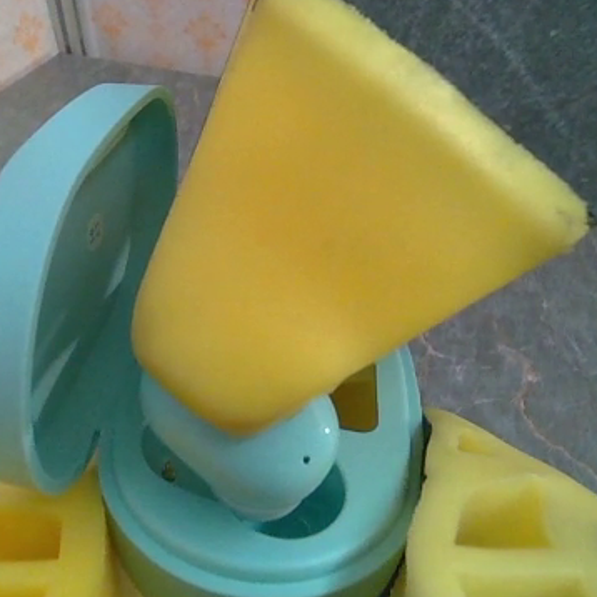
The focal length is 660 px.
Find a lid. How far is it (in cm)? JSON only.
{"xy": [75, 255], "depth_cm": 8.5}
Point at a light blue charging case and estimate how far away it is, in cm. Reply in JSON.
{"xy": [339, 561], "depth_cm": 6.5}
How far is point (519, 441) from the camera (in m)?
0.395
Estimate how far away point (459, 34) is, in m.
0.048
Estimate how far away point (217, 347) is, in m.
0.058
